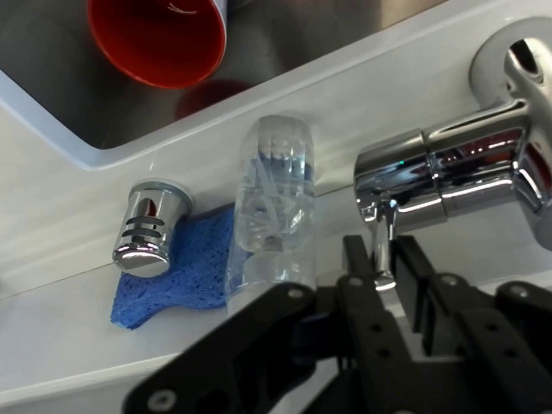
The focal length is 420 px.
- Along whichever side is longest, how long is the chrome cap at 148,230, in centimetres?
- approximately 6.9 cm
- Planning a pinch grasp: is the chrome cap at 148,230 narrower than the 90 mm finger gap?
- yes
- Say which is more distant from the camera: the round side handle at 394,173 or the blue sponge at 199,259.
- the blue sponge
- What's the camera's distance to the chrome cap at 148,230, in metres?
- approximately 0.273 m
